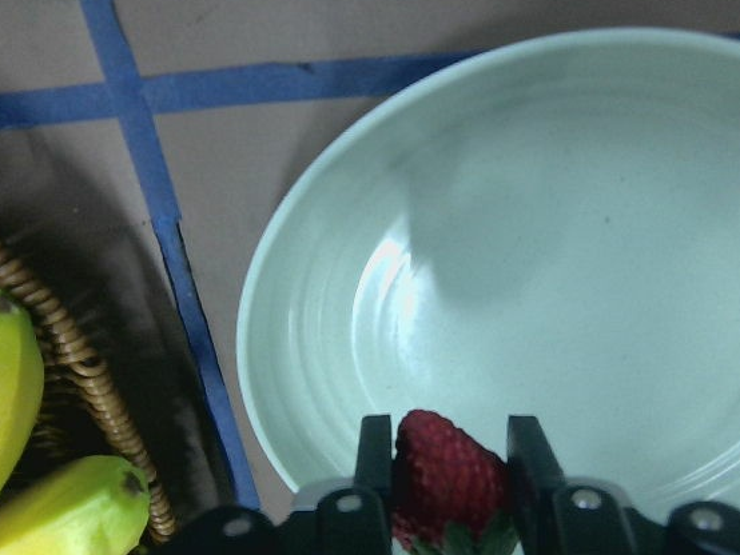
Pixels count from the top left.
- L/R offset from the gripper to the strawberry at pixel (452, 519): 0.001 m left
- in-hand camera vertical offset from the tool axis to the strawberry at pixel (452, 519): 0.005 m down
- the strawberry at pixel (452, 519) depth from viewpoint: 0.137 m
